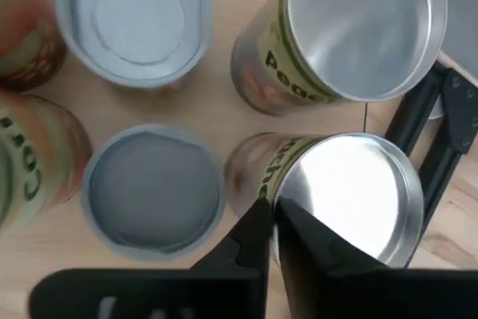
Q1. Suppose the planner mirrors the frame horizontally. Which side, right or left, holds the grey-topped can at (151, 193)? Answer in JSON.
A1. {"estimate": "right"}

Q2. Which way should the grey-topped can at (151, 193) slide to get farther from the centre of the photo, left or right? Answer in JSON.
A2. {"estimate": "left"}

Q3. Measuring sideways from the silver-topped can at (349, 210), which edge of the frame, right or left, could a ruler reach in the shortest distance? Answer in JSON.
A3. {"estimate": "right"}

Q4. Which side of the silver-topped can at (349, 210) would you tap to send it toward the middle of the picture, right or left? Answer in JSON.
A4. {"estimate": "right"}

